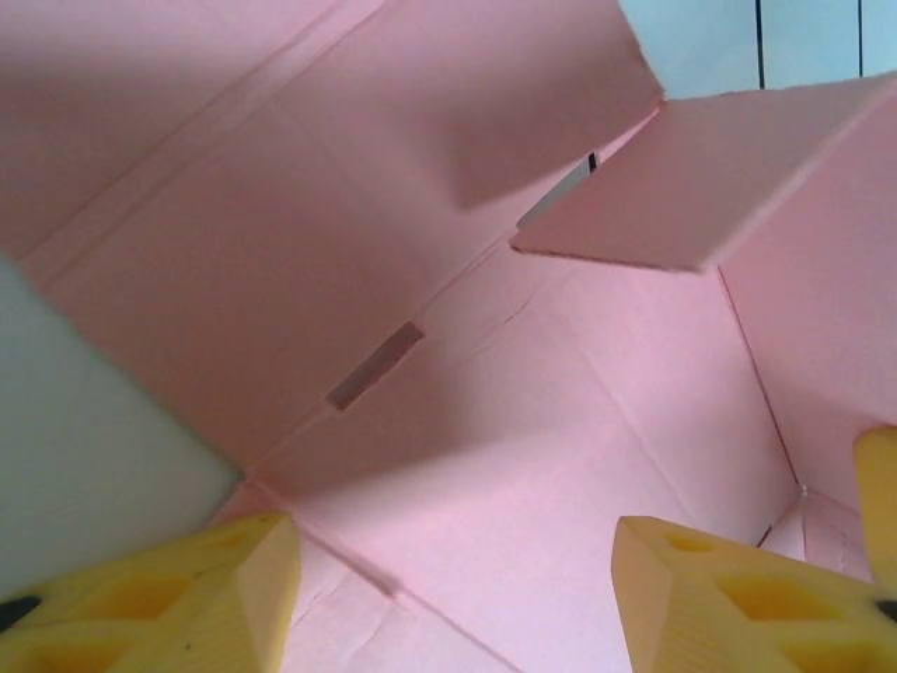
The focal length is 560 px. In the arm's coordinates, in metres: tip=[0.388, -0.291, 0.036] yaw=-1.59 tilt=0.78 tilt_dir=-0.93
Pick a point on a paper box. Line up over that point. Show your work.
Paper box: pixel (269, 202)
Going straight down, the gripper lands at: (384, 507)
Gap right in the picture ≈ -0.024 m
Gap up in the picture ≈ 0.058 m
Picture right, in the arm's axes = (cos(yaw), sin(yaw)) = (cos(-1.59), sin(-1.59)) = (-0.019, -1.000)
Picture up, in the arm's axes = (-sin(yaw), cos(yaw)) = (1.000, -0.019)
Move = gap right × picture right + gap up × picture up = -0.024 × (-0.019, -1.000) + 0.058 × (1.000, -0.019) = (0.058, 0.023) m
New position = tip + move = (0.388, -0.291) + (0.058, 0.023) = (0.446, -0.268) m
Length of the move = √(0.058² + 0.023²) = 0.062 m
Lined up to begin with (within 0.02 m)? 0.062 ≥ 0.02, so no
